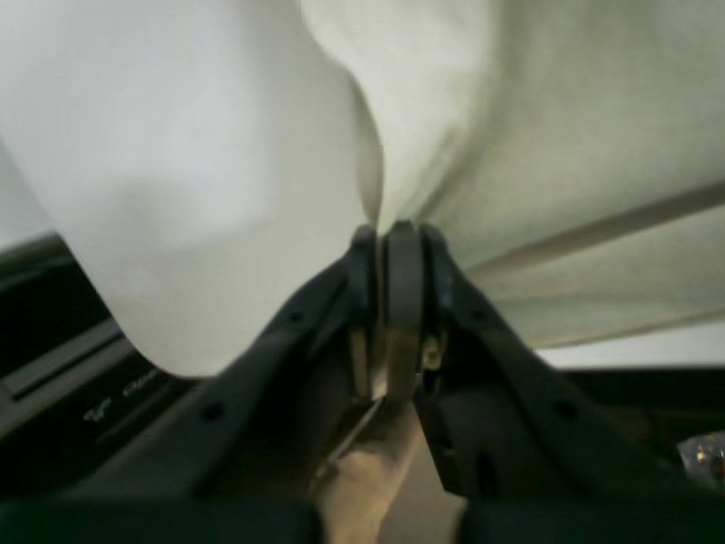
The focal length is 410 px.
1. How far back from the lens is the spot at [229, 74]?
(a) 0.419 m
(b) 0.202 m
b
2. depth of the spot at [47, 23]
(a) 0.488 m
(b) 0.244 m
b
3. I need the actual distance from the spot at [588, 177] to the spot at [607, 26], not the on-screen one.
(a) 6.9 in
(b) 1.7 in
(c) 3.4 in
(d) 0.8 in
b
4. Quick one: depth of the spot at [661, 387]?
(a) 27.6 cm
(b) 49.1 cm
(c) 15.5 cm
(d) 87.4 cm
b
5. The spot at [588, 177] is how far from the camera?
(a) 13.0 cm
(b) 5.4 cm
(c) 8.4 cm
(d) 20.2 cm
a
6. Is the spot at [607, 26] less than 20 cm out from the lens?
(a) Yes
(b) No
a
